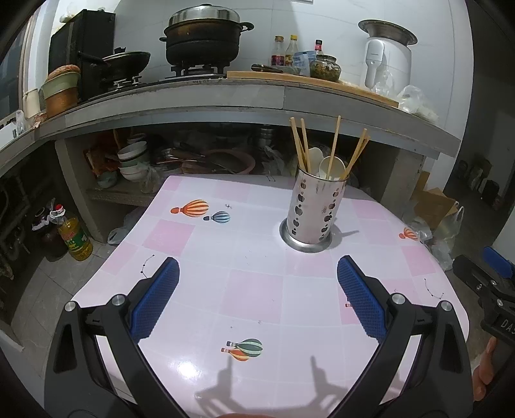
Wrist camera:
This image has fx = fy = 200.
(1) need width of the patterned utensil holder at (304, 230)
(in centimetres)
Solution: 9.2 centimetres
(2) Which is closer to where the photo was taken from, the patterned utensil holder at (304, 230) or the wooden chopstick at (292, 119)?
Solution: the wooden chopstick
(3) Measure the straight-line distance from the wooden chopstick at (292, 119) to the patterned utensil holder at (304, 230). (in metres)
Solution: 0.207 metres
